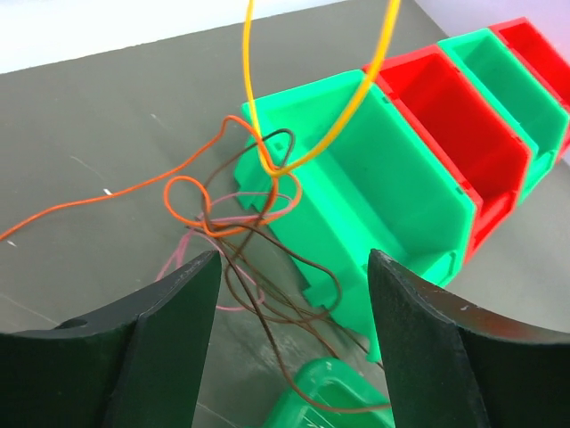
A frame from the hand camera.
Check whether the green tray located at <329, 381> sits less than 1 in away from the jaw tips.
No.
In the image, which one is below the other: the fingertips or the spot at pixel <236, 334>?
The spot at pixel <236, 334>.
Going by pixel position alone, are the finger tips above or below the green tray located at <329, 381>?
Above.
